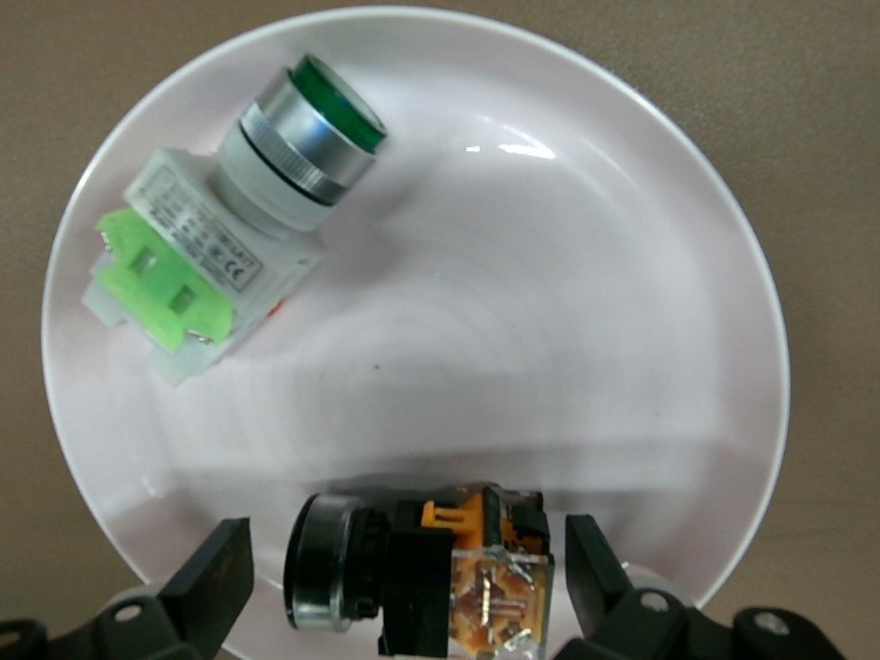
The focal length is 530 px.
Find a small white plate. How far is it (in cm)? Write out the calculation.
Pixel: (539, 308)
Opposite edges: (46, 384), (765, 265)
Size in pixels = sqrt((765 - 46)**2 + (384 - 265)**2) = 729 px
True size ~ 17.7 cm
Distance from the camera = focal length * true size / size in pixels = 530 * 17.7 / 729 = 12.9 cm
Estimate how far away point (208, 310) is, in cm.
11.9
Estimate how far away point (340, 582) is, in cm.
13.6
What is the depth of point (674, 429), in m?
0.138
